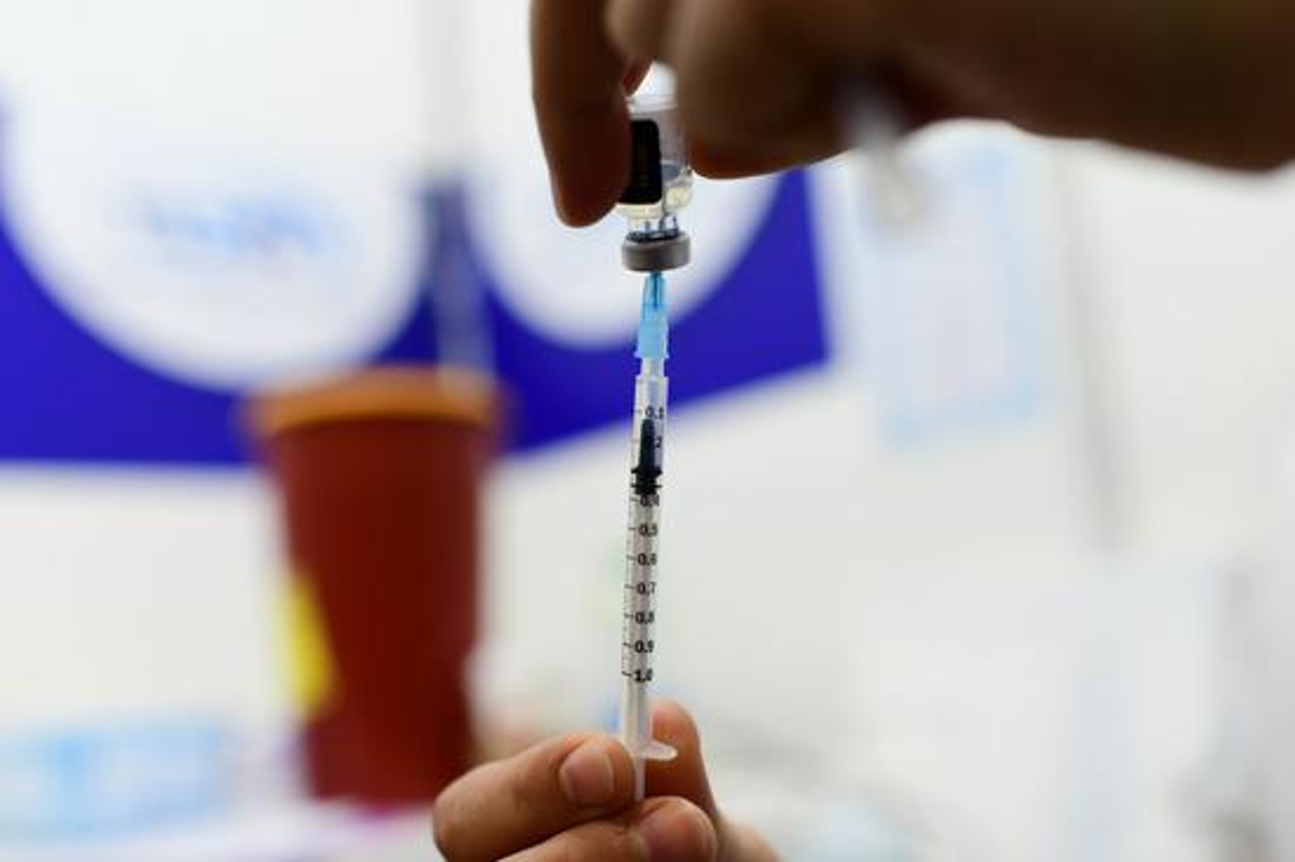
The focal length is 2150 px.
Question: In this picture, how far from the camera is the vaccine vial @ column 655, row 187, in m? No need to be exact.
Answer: 0.44 m

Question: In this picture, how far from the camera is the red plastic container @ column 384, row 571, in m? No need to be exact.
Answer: 0.99 m

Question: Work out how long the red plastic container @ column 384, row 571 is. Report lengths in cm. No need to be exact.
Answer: 20 cm

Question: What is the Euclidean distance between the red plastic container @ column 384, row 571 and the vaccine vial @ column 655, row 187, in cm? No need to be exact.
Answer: 57 cm

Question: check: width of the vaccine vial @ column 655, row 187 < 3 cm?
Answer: Yes

